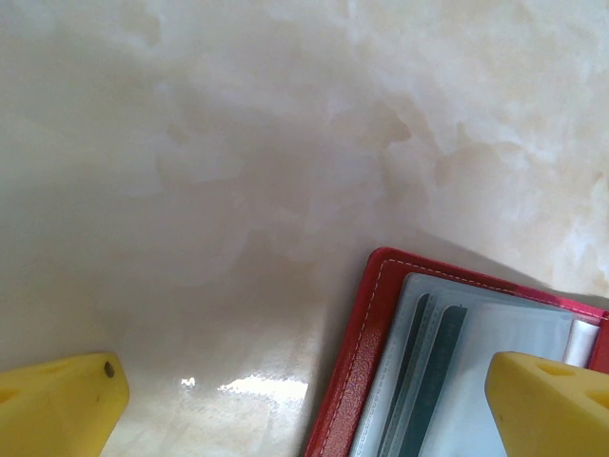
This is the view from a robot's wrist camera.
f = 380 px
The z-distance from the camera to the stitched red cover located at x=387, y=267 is 0.106 m.
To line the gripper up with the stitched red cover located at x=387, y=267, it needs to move 0.024 m to the right.
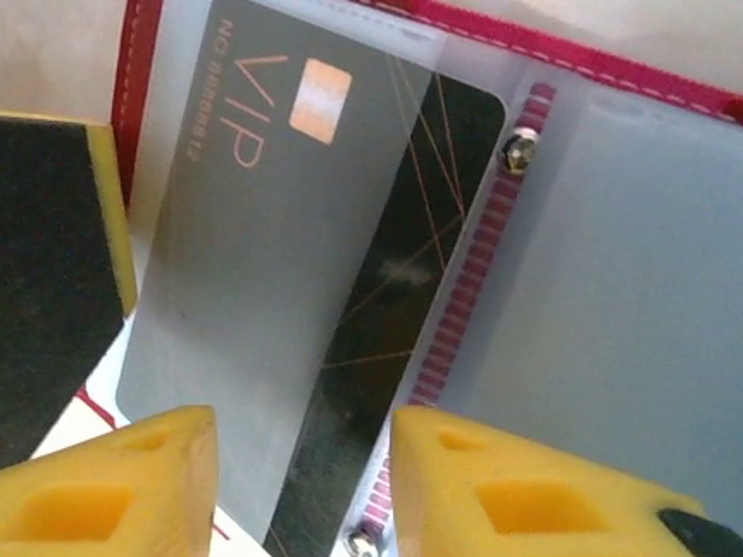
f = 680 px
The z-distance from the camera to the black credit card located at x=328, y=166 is 0.115 m.
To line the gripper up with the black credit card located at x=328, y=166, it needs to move 0.004 m to the right.
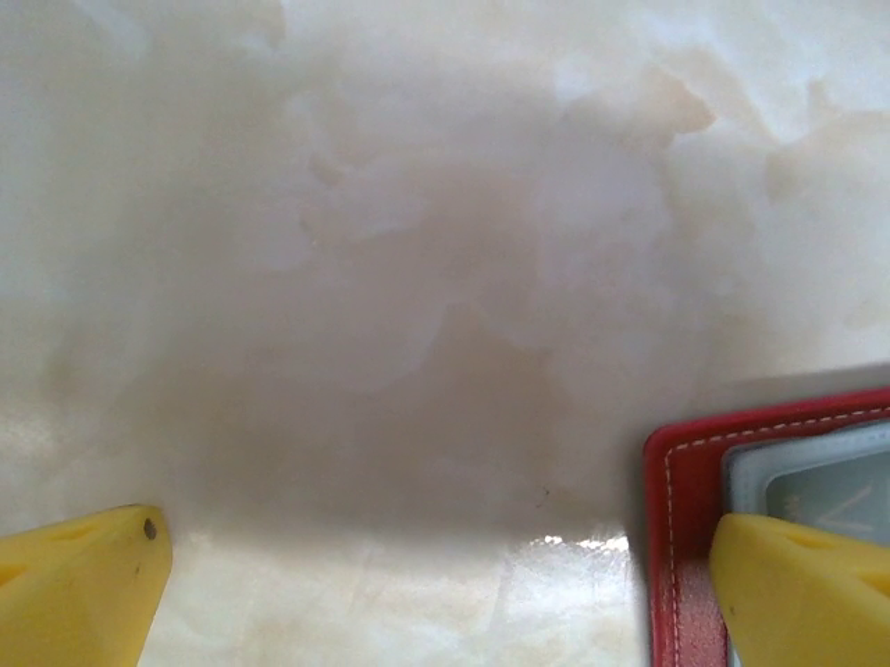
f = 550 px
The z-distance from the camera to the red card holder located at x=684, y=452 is 0.094 m.
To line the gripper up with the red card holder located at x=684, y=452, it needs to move 0.042 m to the right.
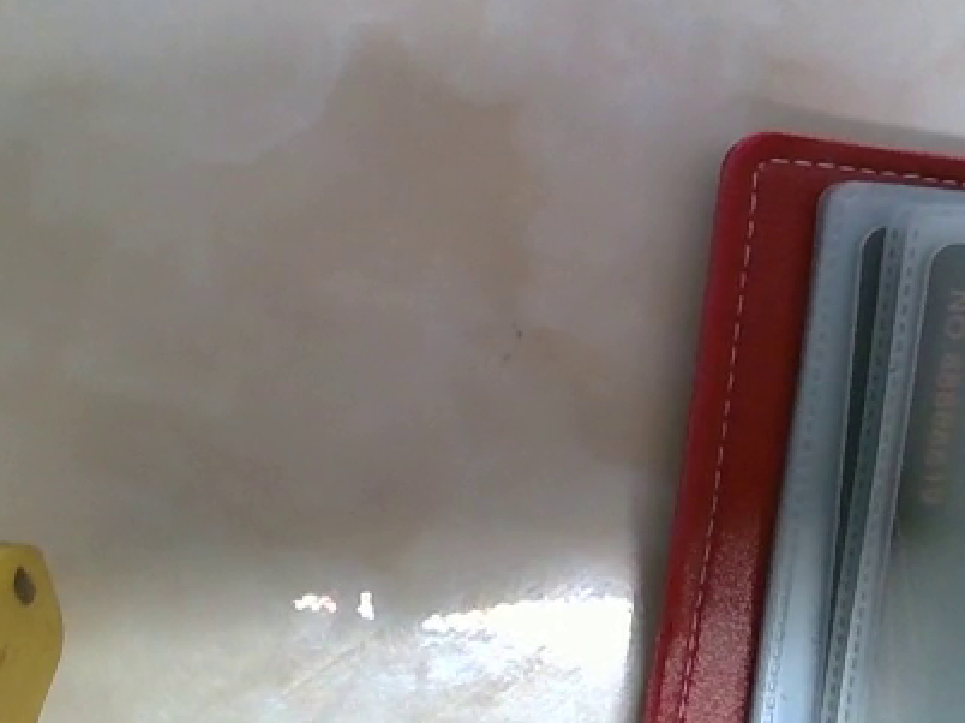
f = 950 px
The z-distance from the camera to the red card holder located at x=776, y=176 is 0.112 m.
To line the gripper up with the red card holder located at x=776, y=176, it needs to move 0.030 m to the right.
